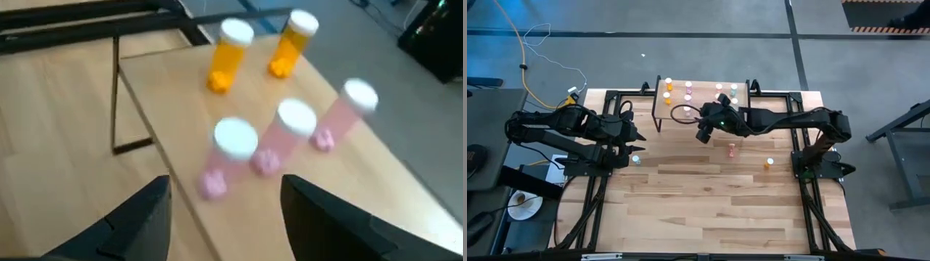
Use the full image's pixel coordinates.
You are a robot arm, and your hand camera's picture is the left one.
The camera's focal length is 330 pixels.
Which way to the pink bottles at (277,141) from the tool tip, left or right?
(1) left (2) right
(2) right

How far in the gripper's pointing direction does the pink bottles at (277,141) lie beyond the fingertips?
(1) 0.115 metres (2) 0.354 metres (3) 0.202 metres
(1) 0.115 metres

